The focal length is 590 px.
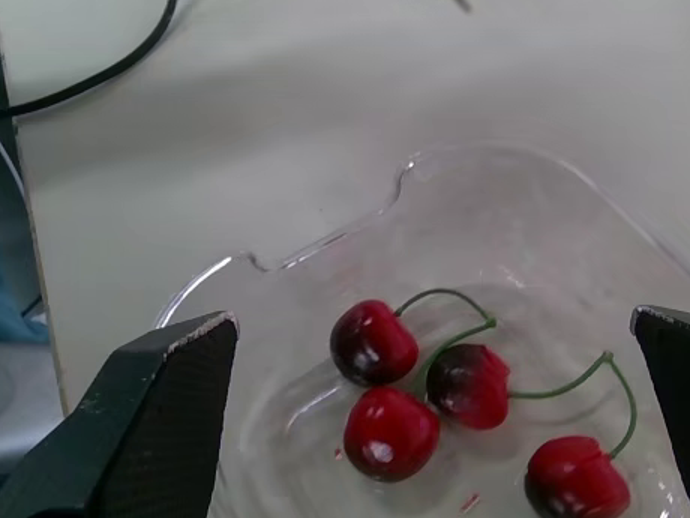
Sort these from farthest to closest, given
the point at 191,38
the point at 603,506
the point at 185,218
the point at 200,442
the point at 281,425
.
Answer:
the point at 191,38 > the point at 185,218 > the point at 281,425 > the point at 603,506 > the point at 200,442

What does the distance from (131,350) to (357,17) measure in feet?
1.008

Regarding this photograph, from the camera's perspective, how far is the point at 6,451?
1.264 ft

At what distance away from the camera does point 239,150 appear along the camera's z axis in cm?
29.8

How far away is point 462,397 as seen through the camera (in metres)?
0.206

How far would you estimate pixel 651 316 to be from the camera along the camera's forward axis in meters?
0.094

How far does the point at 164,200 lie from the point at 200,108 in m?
0.060

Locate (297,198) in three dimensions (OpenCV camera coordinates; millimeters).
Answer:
(-22, -28, 279)

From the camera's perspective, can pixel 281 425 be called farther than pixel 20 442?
No

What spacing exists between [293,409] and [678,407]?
0.530 feet

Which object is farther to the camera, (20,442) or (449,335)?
(20,442)

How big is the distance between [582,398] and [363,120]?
0.169 meters

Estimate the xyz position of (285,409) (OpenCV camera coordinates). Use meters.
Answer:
(-0.023, 0.057, 0.226)

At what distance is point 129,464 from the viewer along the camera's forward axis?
62 mm

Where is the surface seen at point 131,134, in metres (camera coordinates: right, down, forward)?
(-0.109, -0.064, 0.313)

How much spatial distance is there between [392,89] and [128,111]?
0.457ft

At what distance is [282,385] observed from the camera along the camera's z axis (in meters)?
0.231

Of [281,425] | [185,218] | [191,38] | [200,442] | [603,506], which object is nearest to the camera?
[200,442]

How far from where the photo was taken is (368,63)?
32.2 centimetres

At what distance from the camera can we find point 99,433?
0.063 metres

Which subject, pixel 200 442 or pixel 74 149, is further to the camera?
pixel 74 149

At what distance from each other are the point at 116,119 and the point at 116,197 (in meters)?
0.053

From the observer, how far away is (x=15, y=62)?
0.351 metres
